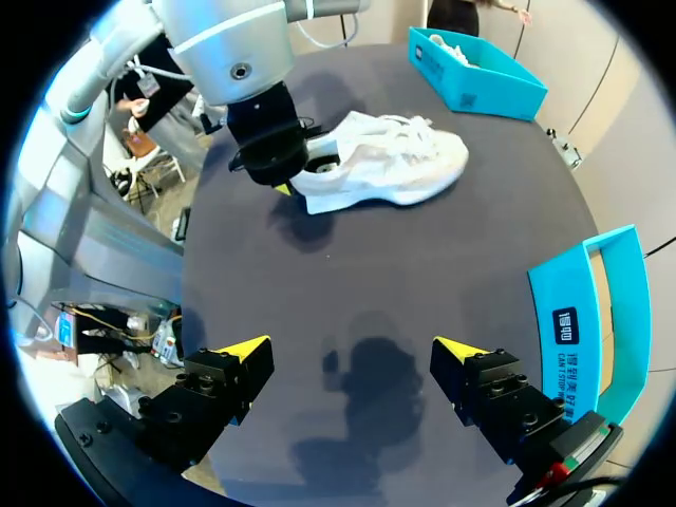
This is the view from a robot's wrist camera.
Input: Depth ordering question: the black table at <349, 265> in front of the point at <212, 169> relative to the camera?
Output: Yes.
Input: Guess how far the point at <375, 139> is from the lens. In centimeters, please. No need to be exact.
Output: 29 cm.
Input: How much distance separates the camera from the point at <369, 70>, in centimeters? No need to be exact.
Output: 51 cm.
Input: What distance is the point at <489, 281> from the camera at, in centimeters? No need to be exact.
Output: 30 cm.
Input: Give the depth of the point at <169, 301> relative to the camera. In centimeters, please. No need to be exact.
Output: 61 cm.
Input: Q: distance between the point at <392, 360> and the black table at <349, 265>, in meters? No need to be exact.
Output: 0.15 m.
